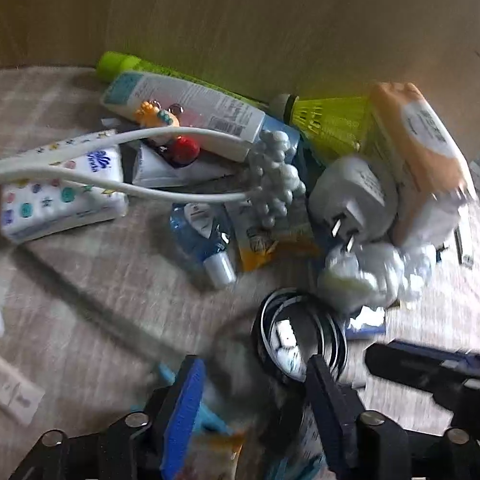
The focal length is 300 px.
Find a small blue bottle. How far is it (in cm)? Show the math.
Position in the image: (201, 226)
Opposite edges: (181, 248), (228, 241)
Apparent size = sqrt((228 - 181)^2 + (248 - 241)^2) = 48 px
Physical size ≈ 2.8 cm
Depth = focal length * physical size / apparent size = 300 * 2.8 / 48 = 17.5 cm
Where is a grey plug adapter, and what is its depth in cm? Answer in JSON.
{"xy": [347, 198], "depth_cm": 16.6}
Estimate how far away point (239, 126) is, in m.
0.178
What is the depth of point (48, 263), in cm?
14.1
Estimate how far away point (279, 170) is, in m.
0.150
